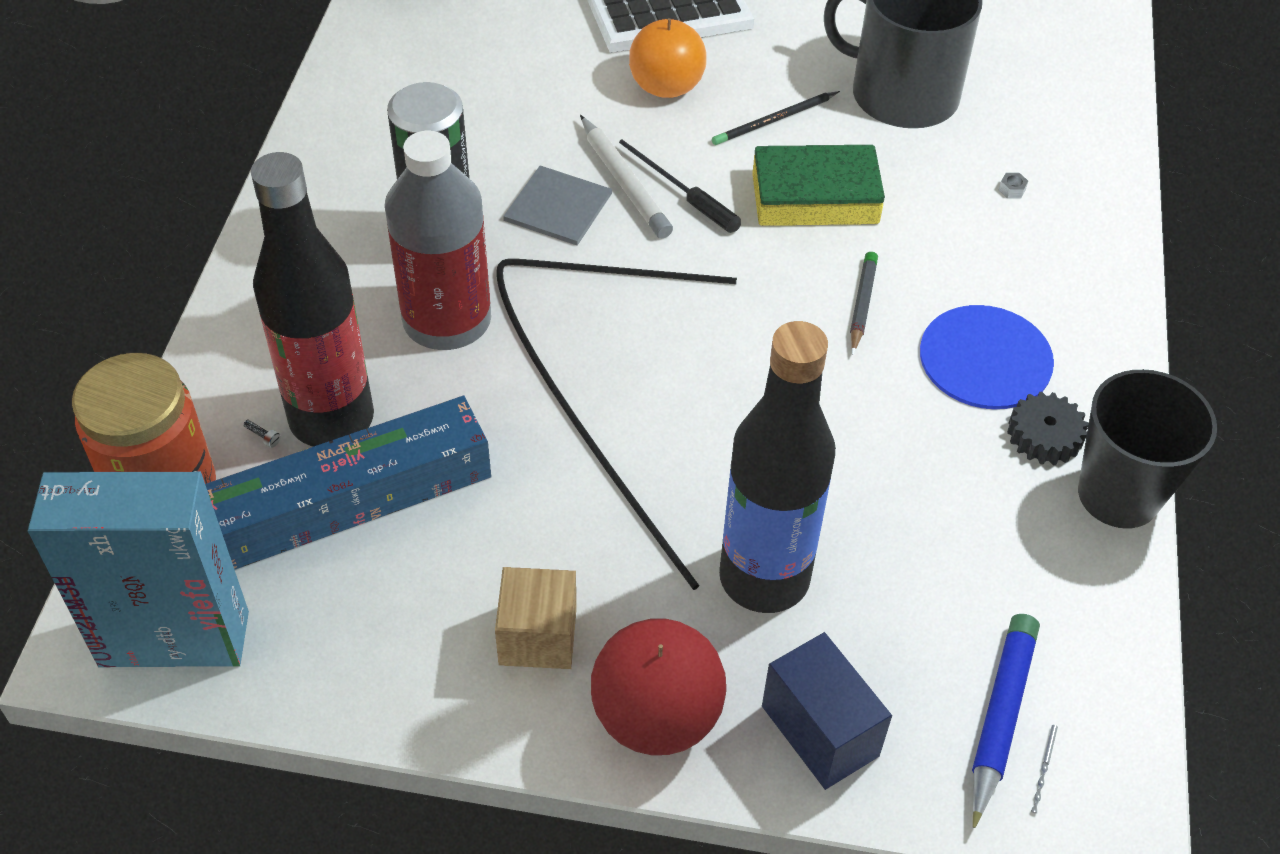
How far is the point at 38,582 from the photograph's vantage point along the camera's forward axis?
73.29 inches

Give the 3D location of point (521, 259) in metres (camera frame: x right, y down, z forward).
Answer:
(-0.090, -0.127, 1.186)

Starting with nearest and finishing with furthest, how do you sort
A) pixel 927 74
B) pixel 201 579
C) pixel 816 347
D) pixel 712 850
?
pixel 816 347 < pixel 201 579 < pixel 927 74 < pixel 712 850

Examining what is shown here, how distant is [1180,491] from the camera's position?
1.975 metres

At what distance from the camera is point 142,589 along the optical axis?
901 millimetres

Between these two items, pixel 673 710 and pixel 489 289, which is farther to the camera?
pixel 489 289

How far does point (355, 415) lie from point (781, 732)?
0.359 meters

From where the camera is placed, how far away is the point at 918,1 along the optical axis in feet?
4.258

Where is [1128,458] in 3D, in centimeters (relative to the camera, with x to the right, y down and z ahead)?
(30.6, 2.0, 98.0)

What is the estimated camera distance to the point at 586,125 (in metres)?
1.271

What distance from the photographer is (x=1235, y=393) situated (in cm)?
207.6

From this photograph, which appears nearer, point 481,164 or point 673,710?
point 673,710

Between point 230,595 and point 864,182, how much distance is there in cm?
57.5

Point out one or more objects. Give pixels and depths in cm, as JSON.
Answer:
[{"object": "box", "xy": [141, 567], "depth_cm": 88.2}, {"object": "bottle", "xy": [438, 247], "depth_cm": 105.2}]

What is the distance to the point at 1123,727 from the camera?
96.0cm

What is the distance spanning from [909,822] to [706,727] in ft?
0.437

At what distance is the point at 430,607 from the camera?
100.3 centimetres

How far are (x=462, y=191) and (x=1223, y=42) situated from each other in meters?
1.879
